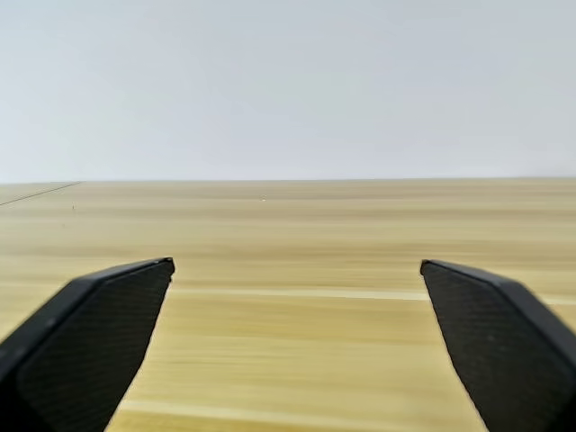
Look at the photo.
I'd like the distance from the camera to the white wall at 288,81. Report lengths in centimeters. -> 47 cm
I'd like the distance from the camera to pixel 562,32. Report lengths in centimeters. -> 41 cm
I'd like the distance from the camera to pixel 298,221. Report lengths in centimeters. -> 40 cm
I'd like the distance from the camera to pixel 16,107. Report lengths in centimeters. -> 55 cm
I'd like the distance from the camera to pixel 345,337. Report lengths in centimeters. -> 20 cm
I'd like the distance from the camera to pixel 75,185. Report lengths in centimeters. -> 61 cm
